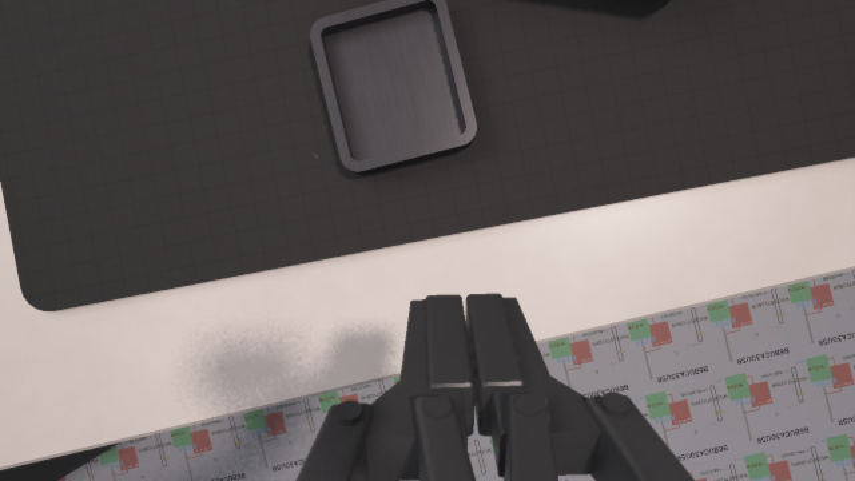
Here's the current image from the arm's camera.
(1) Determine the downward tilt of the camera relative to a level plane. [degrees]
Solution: 87 degrees
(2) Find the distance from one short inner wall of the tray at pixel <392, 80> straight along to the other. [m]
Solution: 0.063m
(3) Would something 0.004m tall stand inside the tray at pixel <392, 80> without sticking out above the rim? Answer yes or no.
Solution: yes
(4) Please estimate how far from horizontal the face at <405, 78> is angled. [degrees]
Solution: 0 degrees
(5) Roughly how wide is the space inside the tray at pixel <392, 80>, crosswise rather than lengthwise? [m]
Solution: 0.055m
